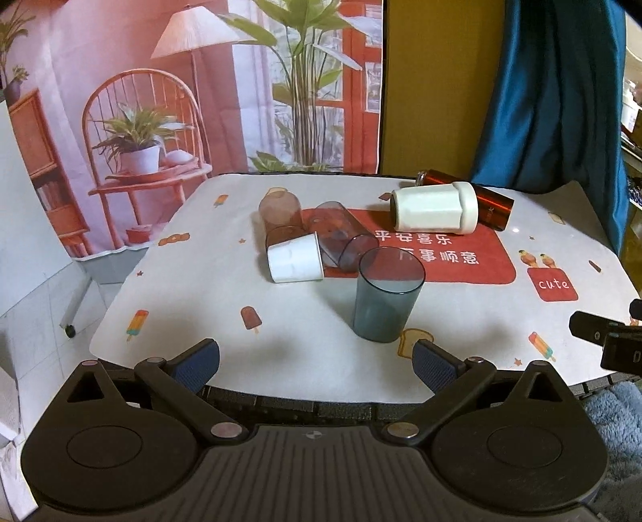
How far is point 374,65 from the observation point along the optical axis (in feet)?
2.12

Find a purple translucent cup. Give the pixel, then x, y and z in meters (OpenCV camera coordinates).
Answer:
(345,239), at (0.037, -0.040, 0.383)

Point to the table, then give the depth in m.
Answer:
(201, 281), 0.412 m

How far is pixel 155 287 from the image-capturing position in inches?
15.85

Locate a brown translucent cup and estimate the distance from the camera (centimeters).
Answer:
[281, 213], 42.8 centimeters

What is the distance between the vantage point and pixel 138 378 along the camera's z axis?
79 millimetres

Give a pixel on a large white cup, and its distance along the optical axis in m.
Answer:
(435, 207), 0.434 m

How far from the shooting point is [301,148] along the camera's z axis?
805 mm

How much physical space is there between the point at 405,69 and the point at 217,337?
735 mm

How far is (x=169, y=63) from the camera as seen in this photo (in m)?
0.57

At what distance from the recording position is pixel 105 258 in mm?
986

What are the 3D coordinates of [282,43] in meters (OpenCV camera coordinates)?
(-0.086, -0.570, 0.589)

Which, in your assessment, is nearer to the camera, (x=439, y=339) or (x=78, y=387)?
(x=78, y=387)

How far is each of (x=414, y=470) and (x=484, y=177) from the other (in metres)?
0.74

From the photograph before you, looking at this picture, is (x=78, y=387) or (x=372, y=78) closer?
(x=78, y=387)

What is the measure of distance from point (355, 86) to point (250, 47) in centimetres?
29.8

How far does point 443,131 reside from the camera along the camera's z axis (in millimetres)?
641

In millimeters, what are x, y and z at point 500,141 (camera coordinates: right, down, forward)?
(415, -291, 534)

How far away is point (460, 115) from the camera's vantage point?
584mm

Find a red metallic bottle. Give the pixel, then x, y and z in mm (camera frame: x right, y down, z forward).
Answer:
(489, 201), at (315, -126, 470)

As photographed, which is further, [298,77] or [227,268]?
[298,77]

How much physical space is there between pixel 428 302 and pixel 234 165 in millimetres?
691

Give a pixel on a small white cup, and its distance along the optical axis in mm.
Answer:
[295,257], 372 mm
